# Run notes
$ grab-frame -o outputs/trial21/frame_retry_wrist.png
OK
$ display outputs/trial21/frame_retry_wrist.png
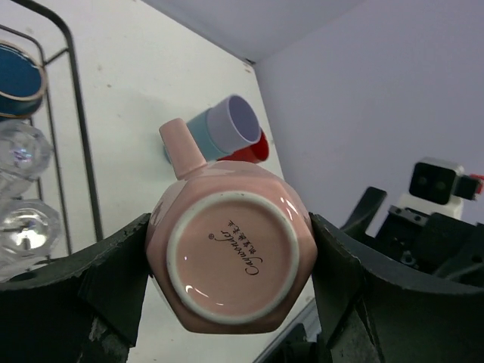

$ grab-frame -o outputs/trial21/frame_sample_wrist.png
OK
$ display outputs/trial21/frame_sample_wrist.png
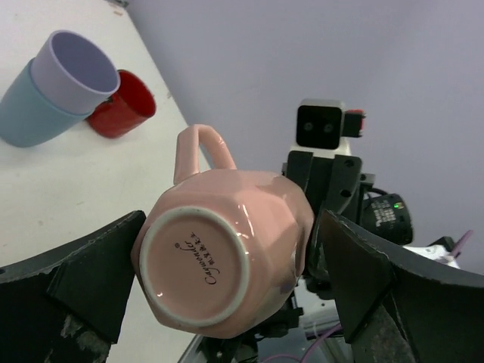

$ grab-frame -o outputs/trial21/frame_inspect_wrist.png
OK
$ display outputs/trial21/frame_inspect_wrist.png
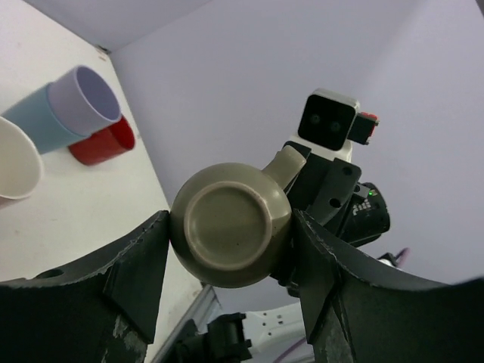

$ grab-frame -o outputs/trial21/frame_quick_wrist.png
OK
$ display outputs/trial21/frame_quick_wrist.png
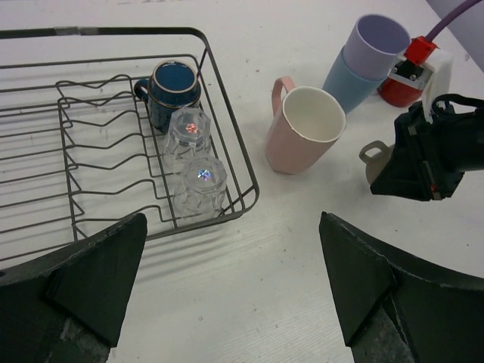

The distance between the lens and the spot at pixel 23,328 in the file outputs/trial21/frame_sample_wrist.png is 0.07 metres.
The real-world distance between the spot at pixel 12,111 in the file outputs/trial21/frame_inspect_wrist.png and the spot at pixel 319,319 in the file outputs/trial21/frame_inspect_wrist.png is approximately 0.43 metres.
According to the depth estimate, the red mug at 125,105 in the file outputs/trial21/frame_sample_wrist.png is 0.46 metres from the camera.
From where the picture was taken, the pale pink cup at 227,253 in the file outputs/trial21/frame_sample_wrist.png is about 0.11 metres away.
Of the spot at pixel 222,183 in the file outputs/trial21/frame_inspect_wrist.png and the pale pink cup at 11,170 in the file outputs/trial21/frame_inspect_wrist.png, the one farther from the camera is the pale pink cup at 11,170 in the file outputs/trial21/frame_inspect_wrist.png.
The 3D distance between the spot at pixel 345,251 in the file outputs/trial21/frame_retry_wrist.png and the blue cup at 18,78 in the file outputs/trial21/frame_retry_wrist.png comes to 0.28 metres.
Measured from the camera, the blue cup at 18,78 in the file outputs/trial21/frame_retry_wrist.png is 0.23 metres away.
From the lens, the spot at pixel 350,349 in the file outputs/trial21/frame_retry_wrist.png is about 0.08 metres away.
